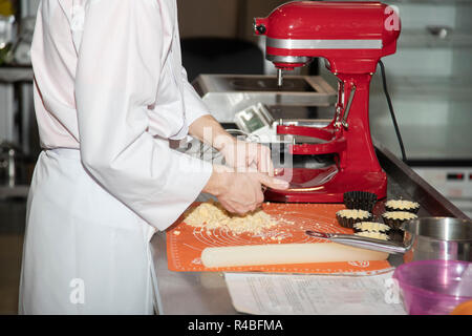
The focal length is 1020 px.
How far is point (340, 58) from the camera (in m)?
2.506
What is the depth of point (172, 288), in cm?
200.6
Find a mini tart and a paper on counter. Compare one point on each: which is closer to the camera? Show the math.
Mini tart: at (352, 217), depth ≈ 231.1 cm
Paper on counter: at (315, 295), depth ≈ 196.0 cm
Depths: 196.0 < 231.1
Closer to the camera: paper on counter
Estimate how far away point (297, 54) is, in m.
2.470
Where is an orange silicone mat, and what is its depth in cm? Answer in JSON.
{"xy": [278, 234], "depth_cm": 227.8}
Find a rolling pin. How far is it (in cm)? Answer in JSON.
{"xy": [285, 255], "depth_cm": 210.3}
